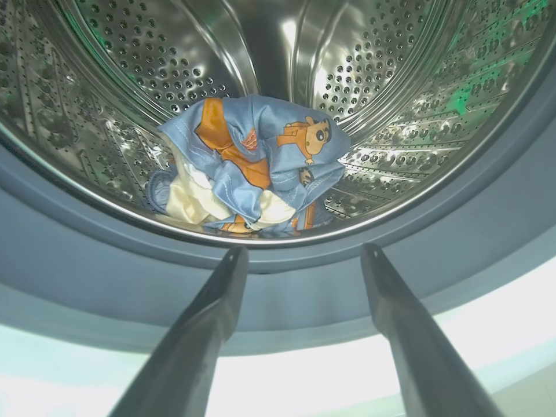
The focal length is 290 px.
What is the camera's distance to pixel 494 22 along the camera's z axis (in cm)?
28.0

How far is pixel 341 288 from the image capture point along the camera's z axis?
19.2 centimetres

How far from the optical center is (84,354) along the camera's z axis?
158mm

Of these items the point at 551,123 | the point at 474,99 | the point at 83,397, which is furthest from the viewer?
the point at 474,99

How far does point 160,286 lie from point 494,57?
39.8 cm

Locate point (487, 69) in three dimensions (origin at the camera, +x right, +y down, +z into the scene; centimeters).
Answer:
(24.3, -16.2, 29.2)

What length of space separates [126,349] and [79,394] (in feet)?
0.221

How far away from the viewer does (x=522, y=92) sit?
0.504ft

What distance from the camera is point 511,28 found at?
0.262 metres

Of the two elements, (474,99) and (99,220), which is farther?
(474,99)

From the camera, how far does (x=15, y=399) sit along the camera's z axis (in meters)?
0.168

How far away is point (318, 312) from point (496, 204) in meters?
0.129

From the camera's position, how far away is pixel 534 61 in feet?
0.480

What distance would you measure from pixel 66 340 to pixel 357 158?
0.379 m

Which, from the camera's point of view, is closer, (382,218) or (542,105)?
(542,105)

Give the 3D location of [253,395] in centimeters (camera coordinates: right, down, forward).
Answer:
(-1.8, 14.1, 21.6)

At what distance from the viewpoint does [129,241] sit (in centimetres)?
18.3

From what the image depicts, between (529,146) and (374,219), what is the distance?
0.109 meters

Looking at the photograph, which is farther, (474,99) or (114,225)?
(474,99)

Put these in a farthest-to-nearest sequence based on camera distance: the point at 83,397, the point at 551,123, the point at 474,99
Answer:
the point at 474,99 > the point at 83,397 > the point at 551,123

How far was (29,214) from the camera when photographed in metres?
0.147

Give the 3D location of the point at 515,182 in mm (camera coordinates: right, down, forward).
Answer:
(138, -15, 147)

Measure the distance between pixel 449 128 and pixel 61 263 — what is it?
0.388 metres
